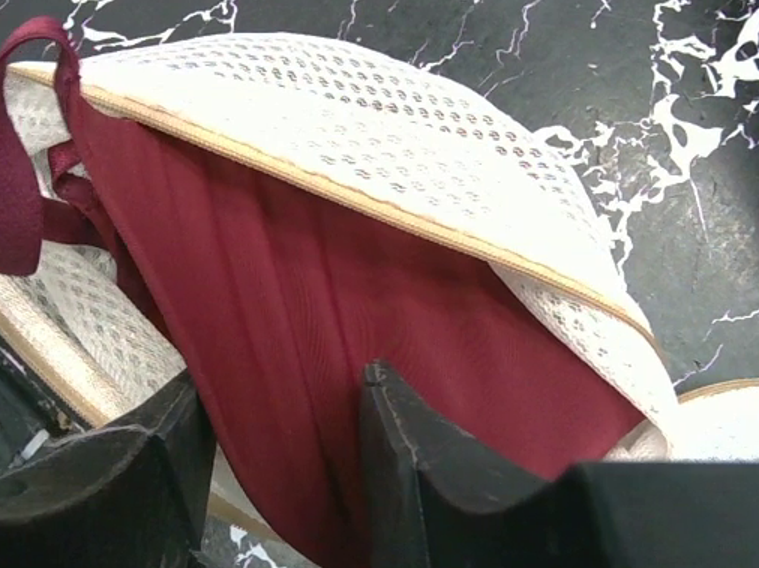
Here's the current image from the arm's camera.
[request] With a horizontal ruler's zero at the left edge of the photo, which has the larger reading, the tan zipper tape near (122,107) or the dark red bra near (290,291)?
A: the tan zipper tape B: the dark red bra
[reply] B
[request] If the robot clears objects from right to left in the image, which does it pick first, the tan zipper tape near (122,107) or the dark red bra near (290,291)?
A: the dark red bra B: the tan zipper tape
[reply] A
[request] If a scanner read this picture from top to bottom, which of the tan zipper tape near (122,107) or the dark red bra near (290,291) would get scanned first?
A: the dark red bra B: the tan zipper tape
[reply] B
[request] With y measured downward from the top of the image, whose center has the higher y number, the tan zipper tape near (122,107) or the dark red bra near (290,291)?
A: the tan zipper tape B: the dark red bra
[reply] B
